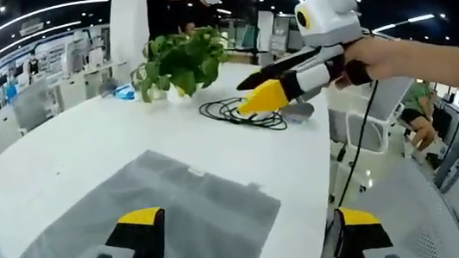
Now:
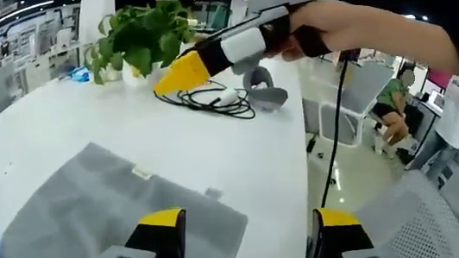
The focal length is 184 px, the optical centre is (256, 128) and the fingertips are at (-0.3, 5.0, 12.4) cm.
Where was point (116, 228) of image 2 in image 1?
[176, 211]
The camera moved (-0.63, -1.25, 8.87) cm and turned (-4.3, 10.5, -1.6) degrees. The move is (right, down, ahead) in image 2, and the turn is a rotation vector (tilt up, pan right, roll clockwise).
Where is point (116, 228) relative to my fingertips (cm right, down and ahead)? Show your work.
In image 1: (176, 211)
Lens distortion: too large to triangulate
Depth by eye ≈ 15.5 cm
Right of the camera ≈ -17.9 cm
Down from the camera ≈ 12.7 cm
Offset = (right, down, depth) - fingertips = (-17.9, 12.7, 15.5) - (-0.3, 5.0, 12.4) = (-17.6, 7.7, 3.1) cm
Would closing now pinch that exact spot? no
